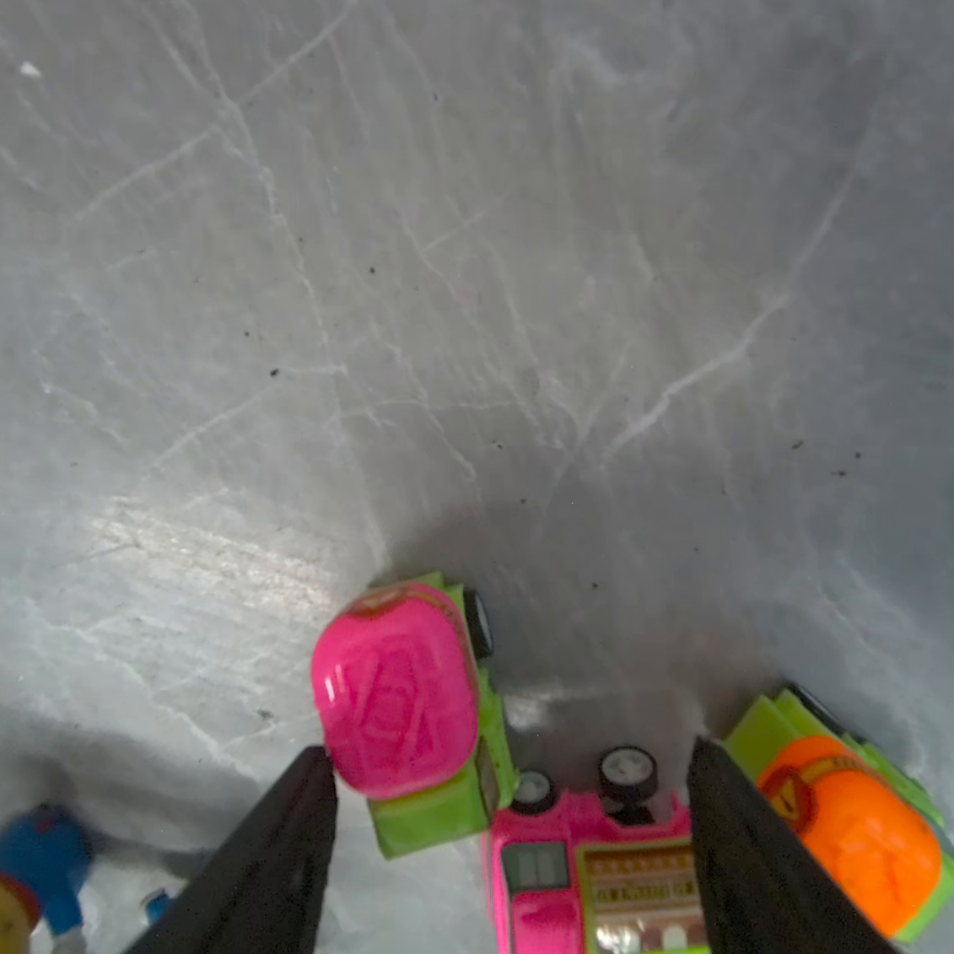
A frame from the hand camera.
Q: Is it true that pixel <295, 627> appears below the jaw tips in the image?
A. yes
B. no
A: B. no
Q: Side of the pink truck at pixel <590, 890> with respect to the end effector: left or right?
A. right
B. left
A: A. right
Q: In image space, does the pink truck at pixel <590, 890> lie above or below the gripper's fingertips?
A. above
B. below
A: B. below
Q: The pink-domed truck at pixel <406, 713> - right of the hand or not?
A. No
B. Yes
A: A. No
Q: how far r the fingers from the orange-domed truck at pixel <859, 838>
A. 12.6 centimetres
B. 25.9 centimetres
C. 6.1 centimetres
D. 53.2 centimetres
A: C. 6.1 centimetres
